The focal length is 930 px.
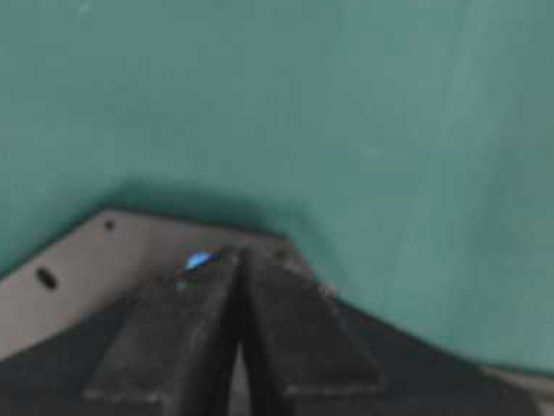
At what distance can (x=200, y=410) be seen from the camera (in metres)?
0.126

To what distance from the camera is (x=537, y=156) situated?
18.12 inches

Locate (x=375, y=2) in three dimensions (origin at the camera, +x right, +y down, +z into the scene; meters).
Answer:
(0.045, -0.094, 0.429)

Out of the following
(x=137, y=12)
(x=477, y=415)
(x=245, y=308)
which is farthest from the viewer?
(x=137, y=12)

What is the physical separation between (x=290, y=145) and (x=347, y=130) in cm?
2.8

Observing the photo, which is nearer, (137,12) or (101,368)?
(101,368)

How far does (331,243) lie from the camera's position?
461 millimetres

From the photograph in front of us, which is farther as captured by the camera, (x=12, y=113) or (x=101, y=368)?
(x=12, y=113)

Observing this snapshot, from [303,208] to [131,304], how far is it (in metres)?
0.328

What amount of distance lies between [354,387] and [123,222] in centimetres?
34.0

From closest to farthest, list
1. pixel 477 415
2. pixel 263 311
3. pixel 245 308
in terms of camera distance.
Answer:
1. pixel 477 415
2. pixel 263 311
3. pixel 245 308

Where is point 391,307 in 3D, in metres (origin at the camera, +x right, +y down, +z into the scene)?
(0.058, 0.050, 0.475)

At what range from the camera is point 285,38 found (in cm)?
42.8

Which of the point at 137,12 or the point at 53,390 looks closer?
the point at 53,390

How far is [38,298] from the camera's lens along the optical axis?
43.8 cm

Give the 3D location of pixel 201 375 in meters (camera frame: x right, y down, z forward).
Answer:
(-0.010, 0.022, 0.119)

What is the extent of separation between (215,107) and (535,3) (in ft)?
0.512

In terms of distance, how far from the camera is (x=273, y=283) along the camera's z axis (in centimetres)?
13.8

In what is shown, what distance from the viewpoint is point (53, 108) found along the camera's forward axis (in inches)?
16.76

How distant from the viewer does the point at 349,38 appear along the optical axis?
0.432 metres

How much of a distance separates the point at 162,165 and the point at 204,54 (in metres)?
0.056

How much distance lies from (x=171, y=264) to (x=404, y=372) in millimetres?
345

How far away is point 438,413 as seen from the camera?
0.091 metres
